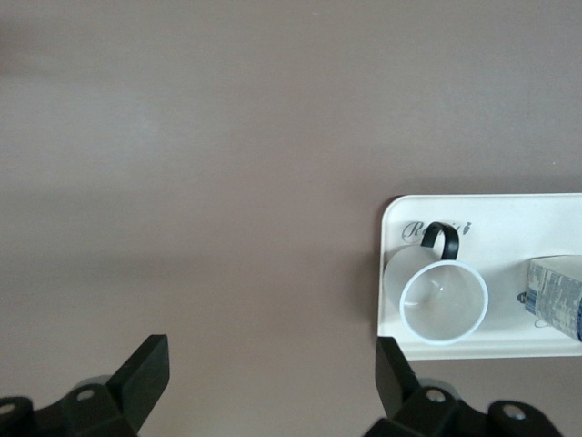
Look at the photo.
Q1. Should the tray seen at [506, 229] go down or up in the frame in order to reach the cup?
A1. Down

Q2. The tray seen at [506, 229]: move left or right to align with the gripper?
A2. Left

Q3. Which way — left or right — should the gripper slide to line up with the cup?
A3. Right

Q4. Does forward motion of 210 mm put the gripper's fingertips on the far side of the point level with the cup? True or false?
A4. False

